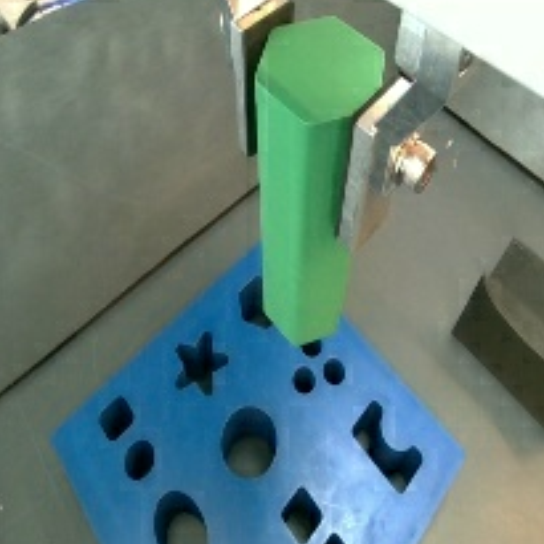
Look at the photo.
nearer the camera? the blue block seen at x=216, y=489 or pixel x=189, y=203 the blue block seen at x=216, y=489
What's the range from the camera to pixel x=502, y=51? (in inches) 2.6in
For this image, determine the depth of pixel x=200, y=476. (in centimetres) 31.3cm
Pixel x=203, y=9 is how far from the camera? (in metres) 0.451m
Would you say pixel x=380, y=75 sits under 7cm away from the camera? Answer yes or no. no
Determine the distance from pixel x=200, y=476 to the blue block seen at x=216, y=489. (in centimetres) 1.4cm
